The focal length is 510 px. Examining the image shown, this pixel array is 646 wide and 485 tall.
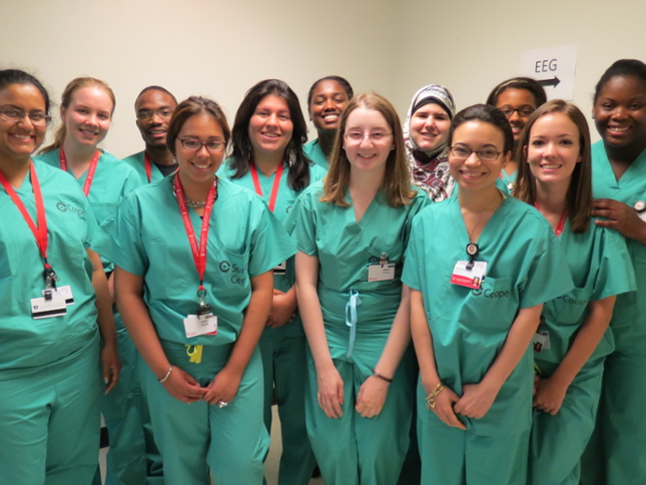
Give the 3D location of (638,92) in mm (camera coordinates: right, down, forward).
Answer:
(1119, -530, 1854)

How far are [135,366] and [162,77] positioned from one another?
63.9 inches

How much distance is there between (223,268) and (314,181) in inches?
27.1

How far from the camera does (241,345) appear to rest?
1729 millimetres

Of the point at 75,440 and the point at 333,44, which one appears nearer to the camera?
the point at 75,440

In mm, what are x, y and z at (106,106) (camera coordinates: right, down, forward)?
(-917, -574, 2148)

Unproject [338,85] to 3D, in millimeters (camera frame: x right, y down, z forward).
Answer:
(72, -770, 2530)

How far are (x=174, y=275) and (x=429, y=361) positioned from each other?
2.91 ft

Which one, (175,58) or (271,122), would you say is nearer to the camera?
(271,122)

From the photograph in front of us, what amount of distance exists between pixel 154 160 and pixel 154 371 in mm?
1166

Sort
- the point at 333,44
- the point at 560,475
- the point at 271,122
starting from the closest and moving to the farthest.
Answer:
the point at 560,475 < the point at 271,122 < the point at 333,44

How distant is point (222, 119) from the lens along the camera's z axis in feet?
5.51

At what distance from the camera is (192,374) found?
67.3 inches

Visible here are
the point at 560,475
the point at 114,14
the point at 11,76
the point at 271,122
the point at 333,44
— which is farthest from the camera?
the point at 333,44

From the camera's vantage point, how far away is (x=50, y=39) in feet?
8.29

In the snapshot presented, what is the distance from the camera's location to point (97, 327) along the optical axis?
1774 mm

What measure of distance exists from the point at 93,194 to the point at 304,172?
0.90 meters

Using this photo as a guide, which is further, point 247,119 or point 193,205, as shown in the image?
point 247,119

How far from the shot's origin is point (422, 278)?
1.71m

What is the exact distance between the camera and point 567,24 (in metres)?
2.53

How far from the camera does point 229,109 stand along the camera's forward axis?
3.12 m

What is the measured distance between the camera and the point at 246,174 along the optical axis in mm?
2201

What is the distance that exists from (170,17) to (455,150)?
2.00 metres
